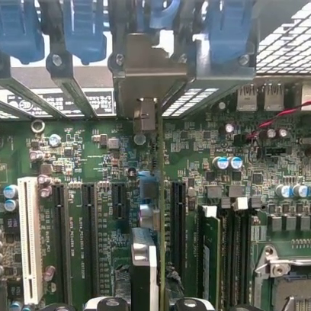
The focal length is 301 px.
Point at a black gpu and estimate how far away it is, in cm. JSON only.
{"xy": [144, 301], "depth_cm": 13.2}
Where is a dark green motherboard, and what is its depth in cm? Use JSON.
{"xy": [116, 164], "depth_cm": 20.9}
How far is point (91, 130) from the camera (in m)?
0.207
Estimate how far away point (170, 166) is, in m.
0.210
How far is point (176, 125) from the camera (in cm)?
20.7
